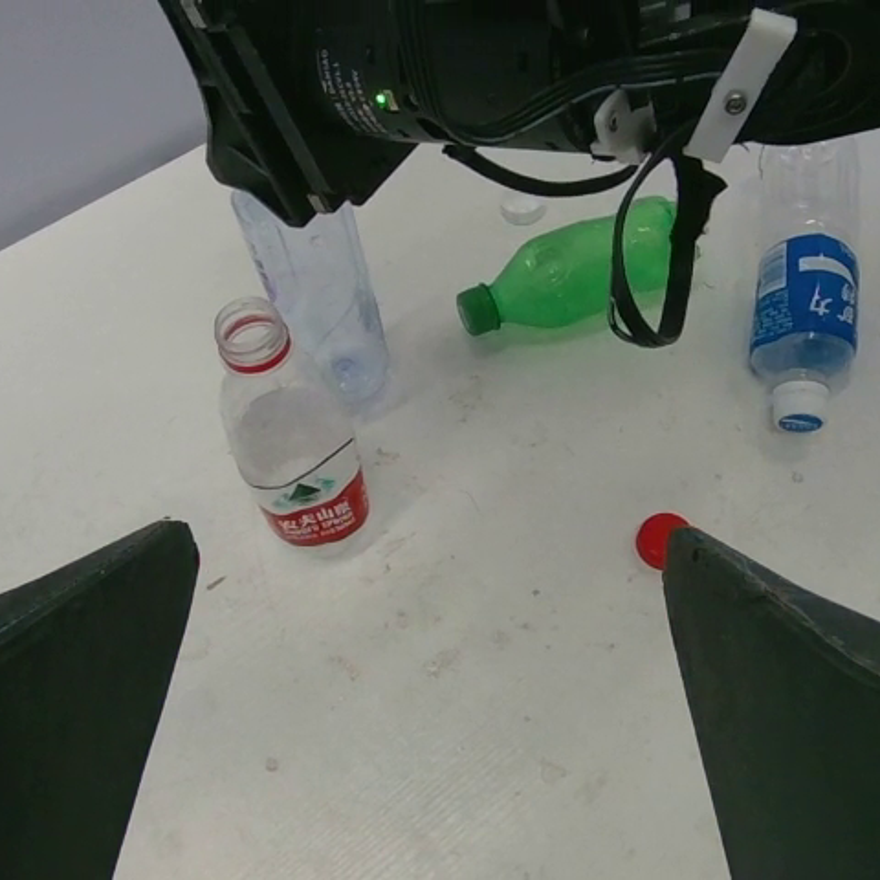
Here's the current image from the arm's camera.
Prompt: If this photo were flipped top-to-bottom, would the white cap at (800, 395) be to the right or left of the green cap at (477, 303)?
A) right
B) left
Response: A

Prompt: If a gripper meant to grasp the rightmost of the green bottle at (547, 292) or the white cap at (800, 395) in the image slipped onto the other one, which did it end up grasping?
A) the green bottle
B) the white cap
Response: A

